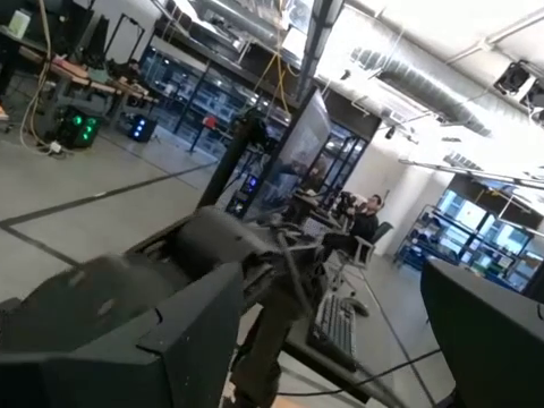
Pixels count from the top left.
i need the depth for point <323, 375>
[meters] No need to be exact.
0.96 m
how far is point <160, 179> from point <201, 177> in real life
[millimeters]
623 mm
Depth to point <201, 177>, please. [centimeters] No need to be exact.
552 cm
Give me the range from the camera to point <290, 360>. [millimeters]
989 mm
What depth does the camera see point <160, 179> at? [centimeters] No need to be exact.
513 cm
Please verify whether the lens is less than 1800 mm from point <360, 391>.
yes
